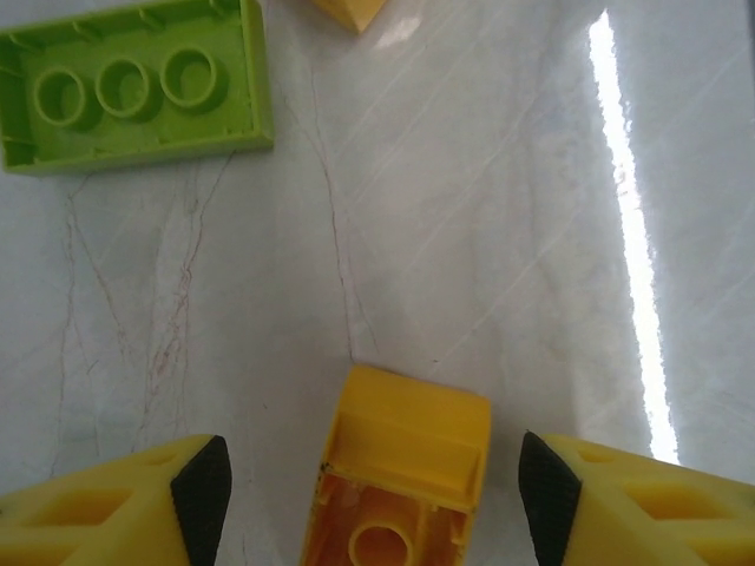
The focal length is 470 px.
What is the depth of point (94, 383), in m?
0.124
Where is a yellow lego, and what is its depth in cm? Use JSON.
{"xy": [395, 466], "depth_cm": 9.1}
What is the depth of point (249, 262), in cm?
11.4
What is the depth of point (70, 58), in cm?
10.6
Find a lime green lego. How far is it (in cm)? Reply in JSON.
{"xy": [136, 85], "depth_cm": 10.6}
